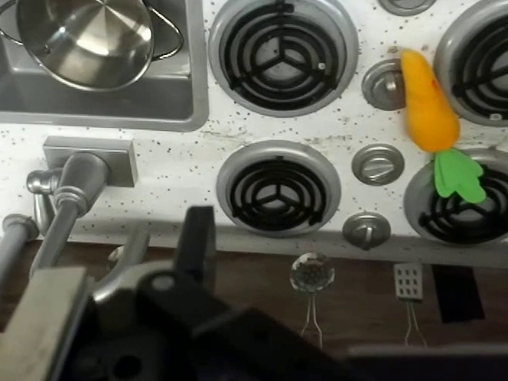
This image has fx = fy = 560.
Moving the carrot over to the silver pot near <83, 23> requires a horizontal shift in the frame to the left.
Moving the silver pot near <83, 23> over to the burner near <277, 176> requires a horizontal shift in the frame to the right.
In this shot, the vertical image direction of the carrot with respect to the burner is up.
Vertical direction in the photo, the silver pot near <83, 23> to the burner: down.
